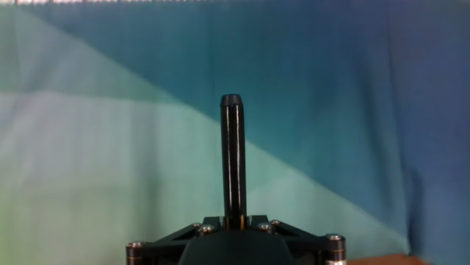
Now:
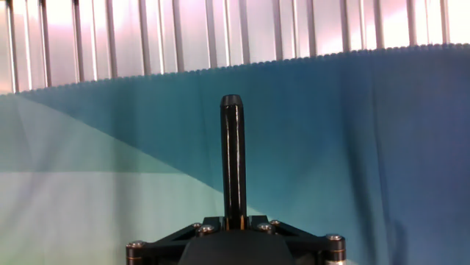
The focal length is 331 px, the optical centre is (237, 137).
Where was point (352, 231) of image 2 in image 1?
[365, 177]
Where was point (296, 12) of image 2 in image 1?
out of view
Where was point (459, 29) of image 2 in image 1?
out of view
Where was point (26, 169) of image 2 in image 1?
[11, 86]
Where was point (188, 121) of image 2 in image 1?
[195, 50]
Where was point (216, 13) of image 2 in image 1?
out of view
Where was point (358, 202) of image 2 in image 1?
[371, 145]
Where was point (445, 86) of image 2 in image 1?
[456, 35]
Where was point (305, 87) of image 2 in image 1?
[318, 24]
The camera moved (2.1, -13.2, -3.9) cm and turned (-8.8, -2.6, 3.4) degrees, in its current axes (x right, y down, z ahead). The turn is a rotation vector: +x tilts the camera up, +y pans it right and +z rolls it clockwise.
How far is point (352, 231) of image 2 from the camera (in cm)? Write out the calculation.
Match in image 1: (365, 177)
Lens distortion: small
With the camera's turn undone = (365, 177) rotated by (8.8, 2.6, -3.4) degrees = (383, 118)
Shift in y = 118 − 231 = -113 px
Pixels from centre = 118 − 137 = -19 px
Depth = (focal length × move down − pixels from centre × move ahead) ÷ shift = (331 × (-13.2) − (-19) × (-3.9)) ÷ (-113) = (-4369.2 − 74.1) ÷ (-113) = -4443.3 ÷ (-113) = 39.3 cm
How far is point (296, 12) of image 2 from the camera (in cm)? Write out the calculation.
Match in image 1: out of view, so can't triangulate
Depth ≈ 39.4 cm
